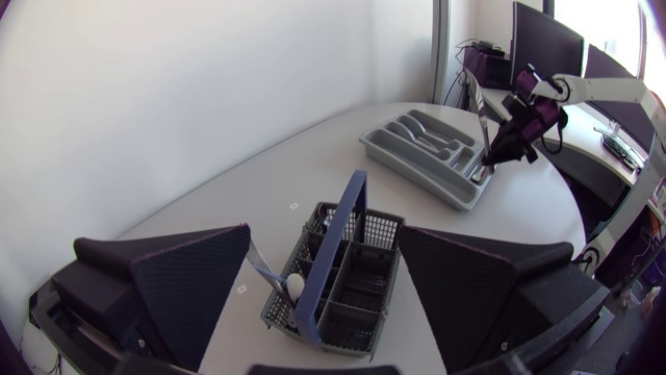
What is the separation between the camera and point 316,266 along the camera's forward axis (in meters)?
0.21

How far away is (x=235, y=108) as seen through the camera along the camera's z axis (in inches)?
25.21

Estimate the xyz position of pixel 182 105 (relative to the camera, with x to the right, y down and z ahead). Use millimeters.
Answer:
(-371, -170, 528)

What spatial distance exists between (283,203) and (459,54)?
1505 millimetres

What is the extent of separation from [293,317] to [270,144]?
654mm

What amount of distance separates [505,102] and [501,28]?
6.029ft

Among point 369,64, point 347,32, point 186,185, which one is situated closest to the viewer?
point 186,185

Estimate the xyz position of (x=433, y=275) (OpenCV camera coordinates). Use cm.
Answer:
(3.9, 3.8, 7.2)

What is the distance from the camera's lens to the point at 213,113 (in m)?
0.60

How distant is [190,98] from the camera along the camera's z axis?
0.54m

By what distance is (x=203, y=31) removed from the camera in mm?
468

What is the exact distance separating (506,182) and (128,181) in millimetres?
1069

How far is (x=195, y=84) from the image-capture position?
0.53 metres

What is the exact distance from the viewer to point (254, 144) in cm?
73.9

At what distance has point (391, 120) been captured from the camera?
2.341 ft

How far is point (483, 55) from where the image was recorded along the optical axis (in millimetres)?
959

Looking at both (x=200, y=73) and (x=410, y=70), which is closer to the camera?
(x=200, y=73)

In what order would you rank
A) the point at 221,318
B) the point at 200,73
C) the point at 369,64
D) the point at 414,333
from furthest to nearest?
the point at 369,64, the point at 200,73, the point at 221,318, the point at 414,333

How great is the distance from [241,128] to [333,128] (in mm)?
317

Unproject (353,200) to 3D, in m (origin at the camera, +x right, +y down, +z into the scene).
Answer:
(0.035, 0.036, 0.273)

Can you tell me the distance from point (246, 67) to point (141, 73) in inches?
11.74

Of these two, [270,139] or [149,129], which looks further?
[270,139]
